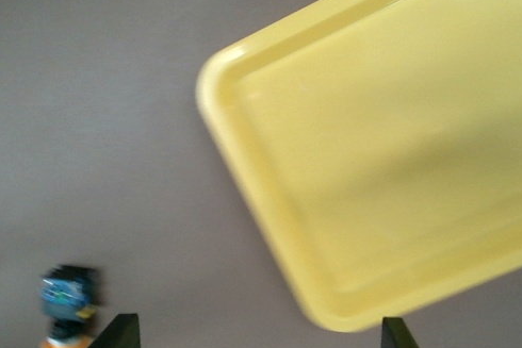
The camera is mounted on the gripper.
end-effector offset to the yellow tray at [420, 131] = 12 centimetres to the right, 7 centimetres up, 20 centimetres forward
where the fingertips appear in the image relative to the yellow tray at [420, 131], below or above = below
